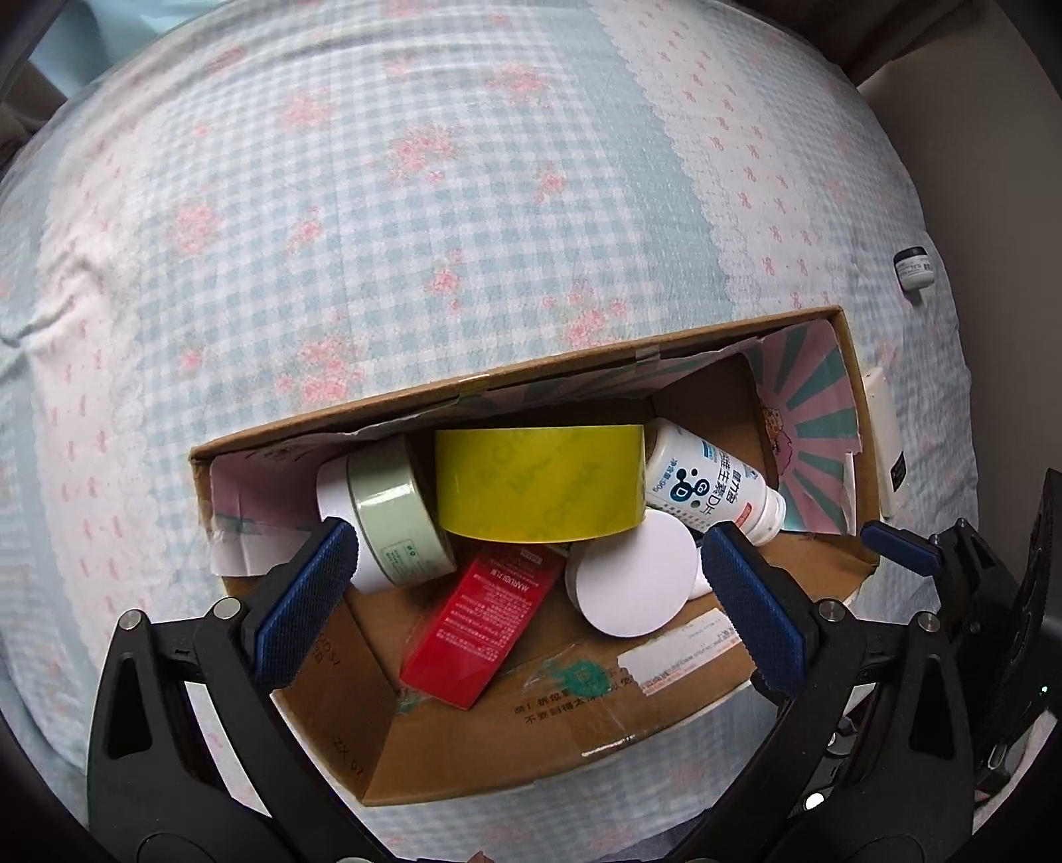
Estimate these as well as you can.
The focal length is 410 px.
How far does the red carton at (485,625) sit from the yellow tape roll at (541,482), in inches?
3.5

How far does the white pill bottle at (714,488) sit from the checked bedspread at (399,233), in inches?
9.1

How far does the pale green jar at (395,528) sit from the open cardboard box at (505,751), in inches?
4.8

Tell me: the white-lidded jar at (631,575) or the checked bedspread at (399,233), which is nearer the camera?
white-lidded jar

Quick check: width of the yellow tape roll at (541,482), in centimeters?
4.2

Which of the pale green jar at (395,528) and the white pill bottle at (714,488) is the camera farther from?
white pill bottle

